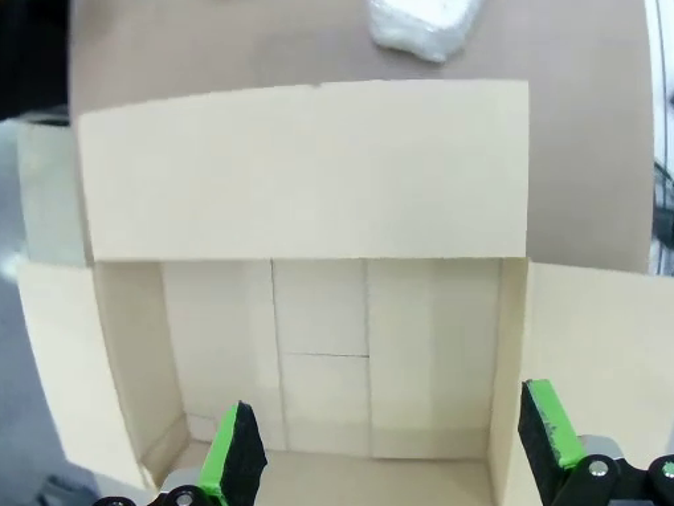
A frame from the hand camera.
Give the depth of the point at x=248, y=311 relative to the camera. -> 18.6 inches from the camera.
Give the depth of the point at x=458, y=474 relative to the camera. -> 17.6 inches from the camera.
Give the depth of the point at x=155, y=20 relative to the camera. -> 16.7 inches from the camera.
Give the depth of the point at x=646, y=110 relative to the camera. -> 14.3 inches from the camera.
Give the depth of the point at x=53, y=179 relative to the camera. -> 58.6 inches from the camera.
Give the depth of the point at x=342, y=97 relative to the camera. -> 12.0 inches from the camera.
